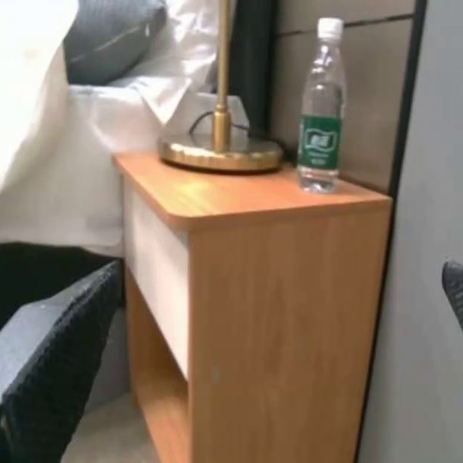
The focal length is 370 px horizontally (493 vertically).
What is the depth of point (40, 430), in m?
0.08
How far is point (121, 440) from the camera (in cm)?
82.3
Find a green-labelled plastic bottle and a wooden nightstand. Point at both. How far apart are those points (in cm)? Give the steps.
Green-labelled plastic bottle: at (320, 113), depth ~ 49.1 cm
Wooden nightstand: at (264, 300), depth ~ 47.8 cm
Offset in the image plane ~ 20.2 cm
Depth offset = 49.1 - 47.8 = 1.3 cm
Straight-line distance = sqrt(offset in the image plane**2 + depth offset**2) = sqrt(20.2**2 + 1.3**2) = 20.2 cm
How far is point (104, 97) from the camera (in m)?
0.72
